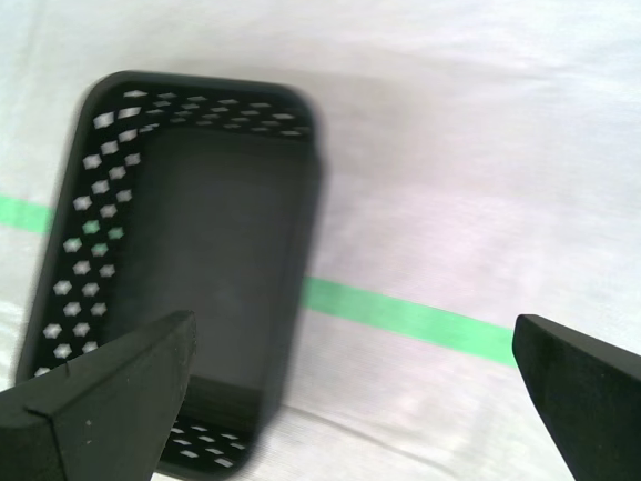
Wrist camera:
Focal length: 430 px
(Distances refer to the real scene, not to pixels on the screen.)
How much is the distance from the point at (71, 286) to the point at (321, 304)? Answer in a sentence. The point at (71, 286) and the point at (321, 304) are 14.1 cm apart.
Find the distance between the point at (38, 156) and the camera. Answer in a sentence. The camera sees the point at (38, 156) at a depth of 29.9 cm.
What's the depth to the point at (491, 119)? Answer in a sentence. The camera's distance to the point at (491, 119) comes out to 25.2 cm.
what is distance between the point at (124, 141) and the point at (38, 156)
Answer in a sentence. A string stretched from the point at (124, 141) to the point at (38, 156) would measure 8.9 cm.
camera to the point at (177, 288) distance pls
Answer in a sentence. Seen from the camera, the point at (177, 288) lies at a depth of 26.6 cm.
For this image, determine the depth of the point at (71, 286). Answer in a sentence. The distance from the camera to the point at (71, 286) is 23.6 cm.
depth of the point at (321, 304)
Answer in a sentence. The distance from the camera to the point at (321, 304) is 25.3 cm.
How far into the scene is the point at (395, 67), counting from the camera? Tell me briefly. The depth of the point at (395, 67) is 26.7 cm.
